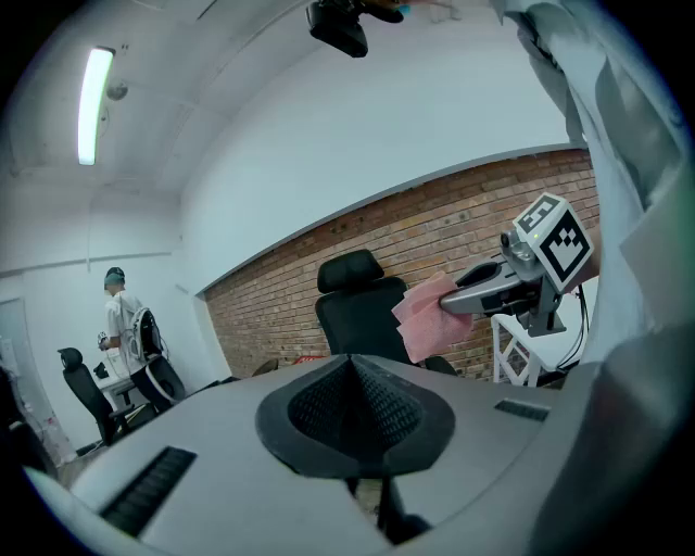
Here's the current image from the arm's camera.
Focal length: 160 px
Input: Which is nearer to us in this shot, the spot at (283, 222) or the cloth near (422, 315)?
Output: Looks like the cloth near (422, 315).
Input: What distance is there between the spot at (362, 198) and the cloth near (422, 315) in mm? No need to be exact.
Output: Best guess: 804 mm.
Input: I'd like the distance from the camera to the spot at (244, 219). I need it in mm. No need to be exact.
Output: 1262 mm, roughly.
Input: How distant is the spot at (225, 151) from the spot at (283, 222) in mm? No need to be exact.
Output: I'd say 1403 mm.
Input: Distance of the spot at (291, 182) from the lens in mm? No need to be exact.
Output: Its depth is about 1012 mm.
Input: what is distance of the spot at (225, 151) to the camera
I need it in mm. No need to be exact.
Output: Somewhere near 1342 mm.
